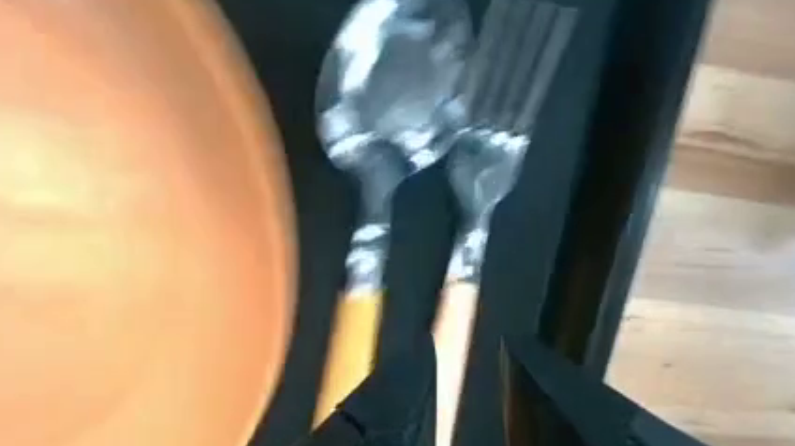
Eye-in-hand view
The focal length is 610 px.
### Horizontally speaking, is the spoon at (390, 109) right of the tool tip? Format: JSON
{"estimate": false}

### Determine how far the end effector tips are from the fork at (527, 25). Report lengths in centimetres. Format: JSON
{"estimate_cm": 11.8}

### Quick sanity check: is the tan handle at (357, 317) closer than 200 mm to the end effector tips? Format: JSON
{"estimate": true}

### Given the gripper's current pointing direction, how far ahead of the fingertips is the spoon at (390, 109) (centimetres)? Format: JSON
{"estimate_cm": 8.9}

